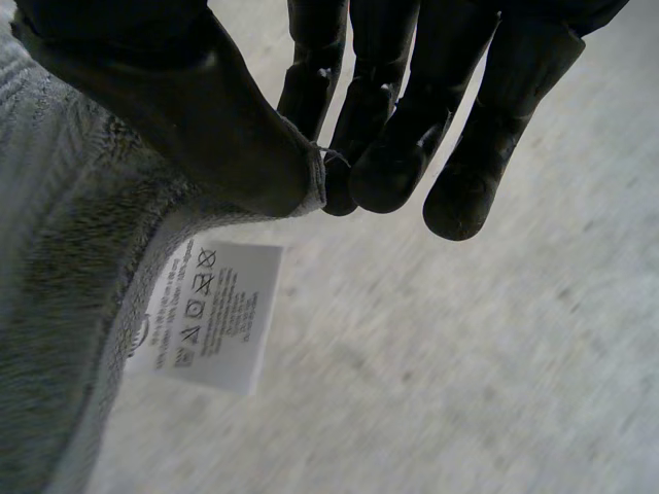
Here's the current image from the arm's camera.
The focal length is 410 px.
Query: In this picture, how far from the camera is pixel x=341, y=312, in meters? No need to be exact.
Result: 0.54 meters.
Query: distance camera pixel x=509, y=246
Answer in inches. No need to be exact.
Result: 24 inches.
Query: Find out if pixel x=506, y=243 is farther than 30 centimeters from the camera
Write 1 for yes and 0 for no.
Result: 1
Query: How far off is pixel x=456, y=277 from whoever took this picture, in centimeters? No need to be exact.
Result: 57 centimeters.
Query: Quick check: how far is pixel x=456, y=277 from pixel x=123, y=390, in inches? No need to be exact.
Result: 18 inches.
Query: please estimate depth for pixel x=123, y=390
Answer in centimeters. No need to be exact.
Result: 47 centimeters.
